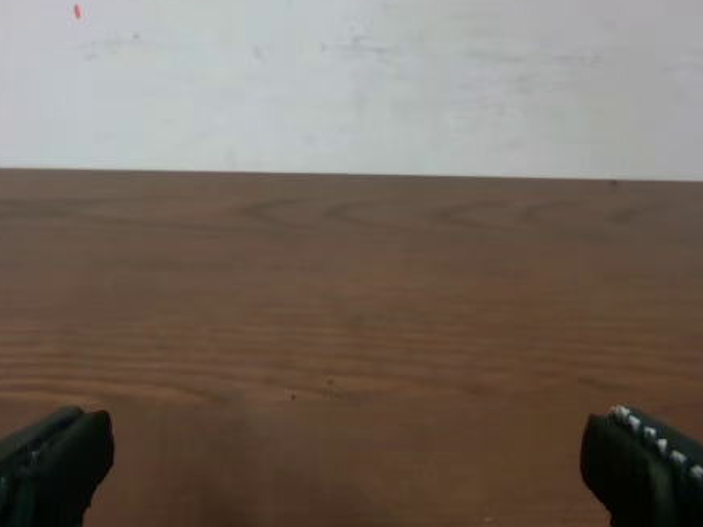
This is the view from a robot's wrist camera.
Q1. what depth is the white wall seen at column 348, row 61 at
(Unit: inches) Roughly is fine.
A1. 22 in

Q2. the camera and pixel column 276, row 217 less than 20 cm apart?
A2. no

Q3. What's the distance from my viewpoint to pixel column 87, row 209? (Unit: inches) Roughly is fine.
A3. 20 in

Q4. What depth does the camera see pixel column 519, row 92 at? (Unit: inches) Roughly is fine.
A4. 23 in

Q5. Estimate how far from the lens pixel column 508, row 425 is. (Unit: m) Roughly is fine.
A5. 0.31 m

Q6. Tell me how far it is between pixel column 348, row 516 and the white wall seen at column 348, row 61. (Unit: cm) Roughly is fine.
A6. 45 cm

